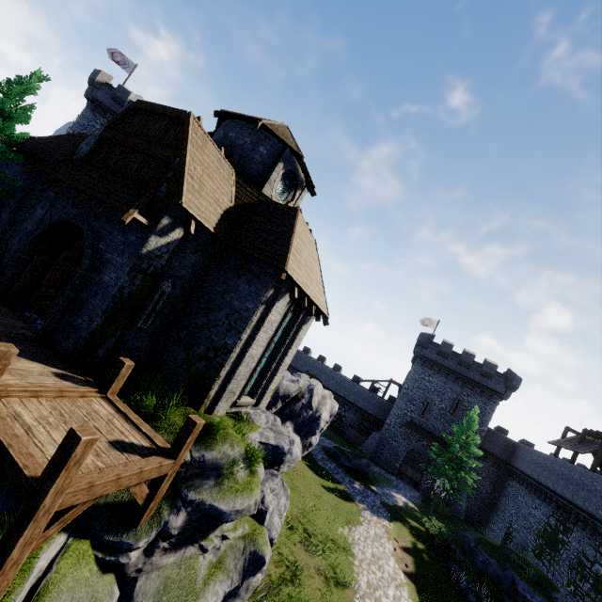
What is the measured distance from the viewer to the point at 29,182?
17516 mm

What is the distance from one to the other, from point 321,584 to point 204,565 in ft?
20.6

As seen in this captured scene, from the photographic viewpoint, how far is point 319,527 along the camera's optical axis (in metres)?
15.6

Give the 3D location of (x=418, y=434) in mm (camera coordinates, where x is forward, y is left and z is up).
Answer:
(35844, -13945, -15850)

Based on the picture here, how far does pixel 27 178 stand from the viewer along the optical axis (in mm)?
17734

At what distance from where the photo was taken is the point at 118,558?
6.86 m

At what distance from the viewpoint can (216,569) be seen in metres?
8.63

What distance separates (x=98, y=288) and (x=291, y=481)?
602 inches

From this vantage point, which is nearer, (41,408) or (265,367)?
(41,408)

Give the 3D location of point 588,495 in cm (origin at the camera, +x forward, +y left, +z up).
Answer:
(2089, -1994, -1348)

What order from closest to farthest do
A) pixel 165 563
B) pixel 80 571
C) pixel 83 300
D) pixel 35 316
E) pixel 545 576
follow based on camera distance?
pixel 80 571 < pixel 165 563 < pixel 83 300 < pixel 35 316 < pixel 545 576

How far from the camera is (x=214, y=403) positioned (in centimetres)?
1101

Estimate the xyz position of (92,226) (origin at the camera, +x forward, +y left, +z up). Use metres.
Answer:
(10.34, 7.16, 2.57)

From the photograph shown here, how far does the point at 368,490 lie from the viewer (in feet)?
82.0

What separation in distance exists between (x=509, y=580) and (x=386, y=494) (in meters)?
10.0

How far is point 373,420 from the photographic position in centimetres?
4150

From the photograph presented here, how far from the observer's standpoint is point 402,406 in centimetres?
3772

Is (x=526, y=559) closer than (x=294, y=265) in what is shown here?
No

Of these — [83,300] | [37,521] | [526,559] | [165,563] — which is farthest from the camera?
[526,559]

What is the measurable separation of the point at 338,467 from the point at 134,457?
76.5 ft

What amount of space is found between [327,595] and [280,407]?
7.80 metres

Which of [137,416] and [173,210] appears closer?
[137,416]

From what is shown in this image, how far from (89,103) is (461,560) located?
5243cm
